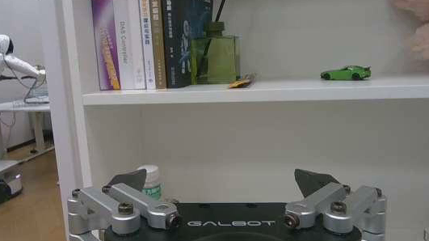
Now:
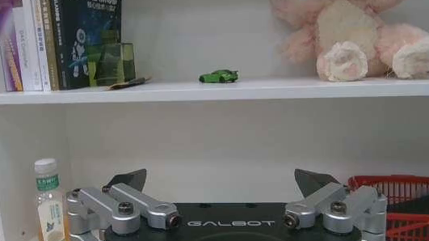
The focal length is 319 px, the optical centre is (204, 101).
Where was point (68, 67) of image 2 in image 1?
[178, 62]
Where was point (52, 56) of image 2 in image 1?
[160, 50]
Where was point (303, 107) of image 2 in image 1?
[418, 106]
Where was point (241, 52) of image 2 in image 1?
[350, 47]
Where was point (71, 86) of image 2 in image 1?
[179, 83]
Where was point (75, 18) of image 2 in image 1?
[183, 7]
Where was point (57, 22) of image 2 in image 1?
[168, 11]
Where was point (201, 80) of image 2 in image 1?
[325, 77]
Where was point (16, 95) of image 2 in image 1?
[124, 94]
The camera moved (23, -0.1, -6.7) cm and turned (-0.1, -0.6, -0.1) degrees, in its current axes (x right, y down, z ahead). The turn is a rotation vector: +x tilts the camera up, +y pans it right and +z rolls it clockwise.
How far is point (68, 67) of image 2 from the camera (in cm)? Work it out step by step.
In image 1: (178, 62)
Lens distortion: small
With the camera's turn undone = (178, 62) rotated by (0.1, 0.6, 0.1) degrees = (181, 61)
Shift in x = 181 - 68 = 113 px
Pixels from centre = 181 - 204 = -23 px
Depth = (focal length * move right - pixels from centre * move ahead) / shift = (319 * 23 - (-23) * (-6.7)) / 113 = (7337 - 154.1) / 113 = 7182.9 / 113 = 63.6 cm
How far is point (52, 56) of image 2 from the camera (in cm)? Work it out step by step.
In image 1: (160, 50)
Lens distortion: small
With the camera's turn undone = (160, 50) rotated by (0.1, 0.6, 0.1) degrees = (163, 49)
Shift in x = 163 - 52 = 111 px
Pixels from centre = 163 - 204 = -41 px
Depth = (focal length * move right - pixels from centre * move ahead) / shift = (319 * 23 - (-41) * (-6.7)) / 111 = (7337 - 274.7) / 111 = 7062.3 / 111 = 63.6 cm
